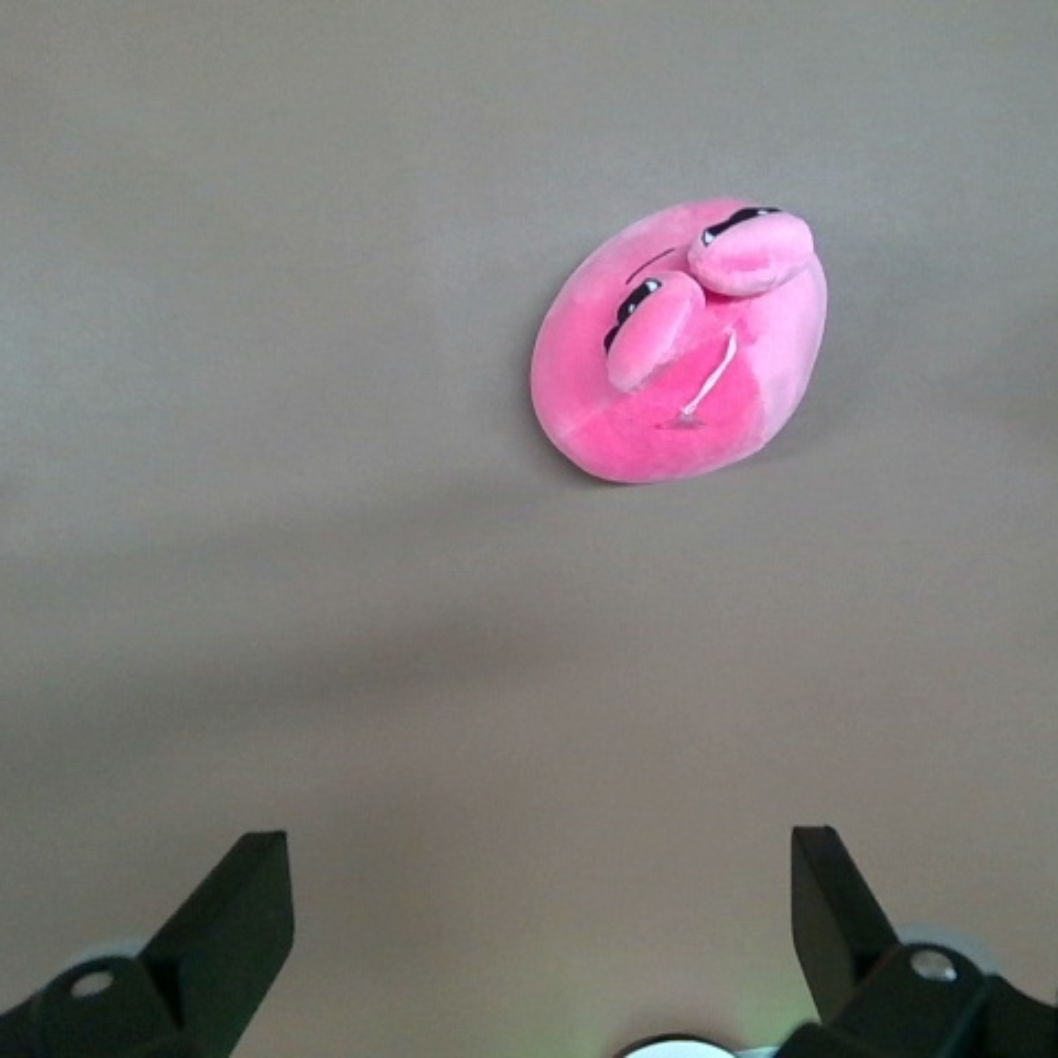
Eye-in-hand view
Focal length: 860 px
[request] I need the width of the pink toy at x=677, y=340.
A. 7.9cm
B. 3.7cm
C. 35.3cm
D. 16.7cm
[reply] D
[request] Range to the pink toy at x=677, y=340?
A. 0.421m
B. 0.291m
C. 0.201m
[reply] A
